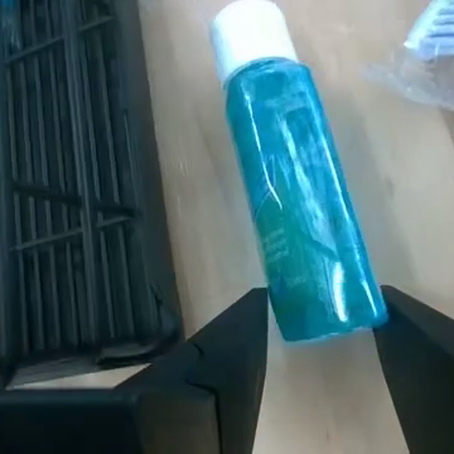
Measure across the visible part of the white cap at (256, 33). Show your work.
Real size: about 1.9 cm
Opposite edges: (214, 46), (286, 25)
Size in pixels = sqrt((286 - 214)^2 + (46 - 25)^2) = 75 px
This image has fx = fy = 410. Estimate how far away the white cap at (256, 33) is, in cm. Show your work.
Depth = focal length * real size / size in pixels = 410 * 1.9 / 75 = 10.4 cm
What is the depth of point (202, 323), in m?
0.115
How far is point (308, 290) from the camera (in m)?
0.088
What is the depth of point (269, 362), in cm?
10.8
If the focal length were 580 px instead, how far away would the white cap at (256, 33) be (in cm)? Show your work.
Depth = focal length * real size / size in pixels = 580 * 1.9 / 75 = 14.7 cm
